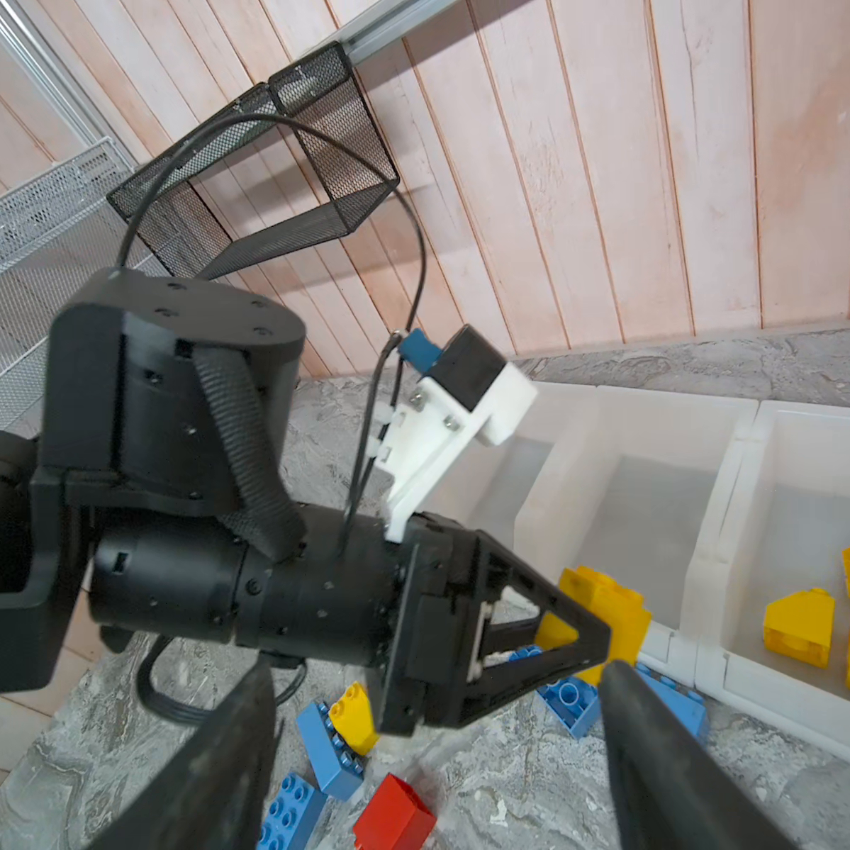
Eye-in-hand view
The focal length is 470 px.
Operator: does the small yellow lego at (797, 621) fall within 9 inches of gripper tips
Answer yes or no.
Robot: No
Operator: left or right of the jaws: the blue lego at (339, 768)
Robot: left
Operator: Tell me whether the blue lego at (339, 768) is above or below the gripper axis in the wrist view, and how far. Use inches.
Robot: 11 down
Operator: From the fingertips, how far forward (along the gripper axis) is the blue lego at (339, 768), in inches?
Robot: 6
